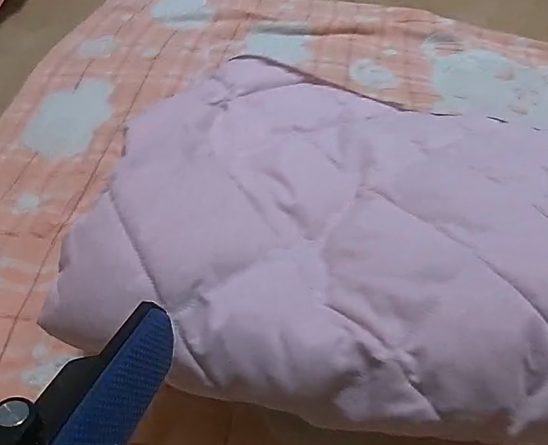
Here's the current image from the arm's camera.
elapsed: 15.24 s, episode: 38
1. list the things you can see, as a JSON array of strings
["pink quilted fabric item", "orange and white patterned cloth", "blue and black gripper finger"]
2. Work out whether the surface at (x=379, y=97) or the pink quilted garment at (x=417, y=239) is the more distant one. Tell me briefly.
The surface at (x=379, y=97) sits farther back.
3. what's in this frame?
A folded, quilted pale pink item lies on an orange and white patterned cloth, with a blue and black gripper finger at the lower left.
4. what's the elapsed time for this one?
15.24 s
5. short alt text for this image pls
Pink quilted fabric on a patterned cloth
